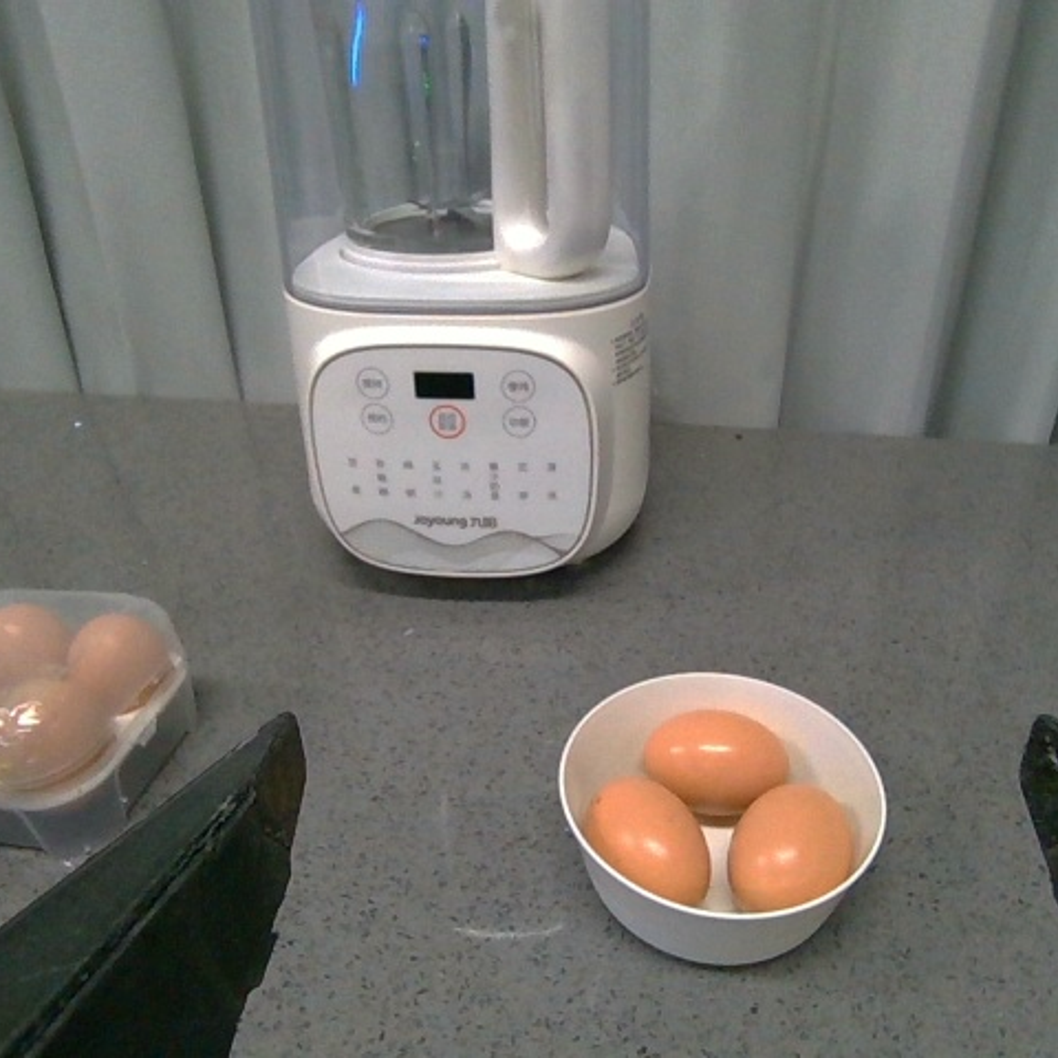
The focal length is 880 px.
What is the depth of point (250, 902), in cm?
8.6
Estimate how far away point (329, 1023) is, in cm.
29.4
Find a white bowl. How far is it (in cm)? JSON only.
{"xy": [717, 935], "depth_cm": 29.0}
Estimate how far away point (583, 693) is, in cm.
44.0
